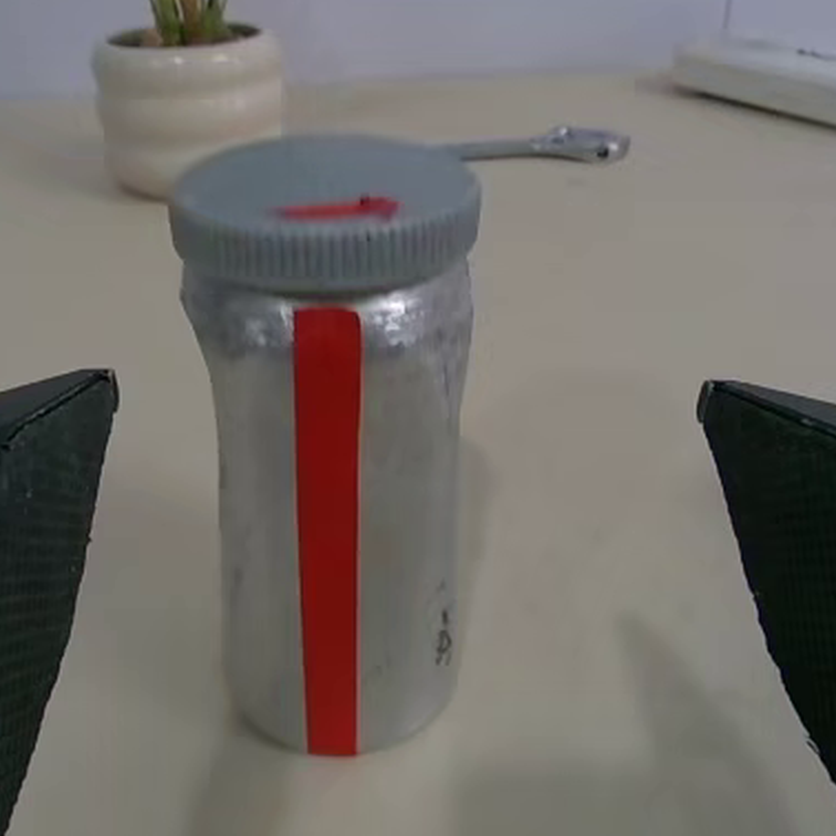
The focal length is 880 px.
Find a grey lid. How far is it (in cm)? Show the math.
Location: (246, 226)
Edges: (171, 215), (478, 215)
Size in the image = 478 - 171 = 307 px
Real size: about 4.7 cm
Depth = focal length * real size / size in the image = 880 * 4.7 / 307 = 13.5 cm
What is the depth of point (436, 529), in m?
0.155
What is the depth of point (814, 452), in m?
0.079
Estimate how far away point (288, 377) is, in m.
0.131
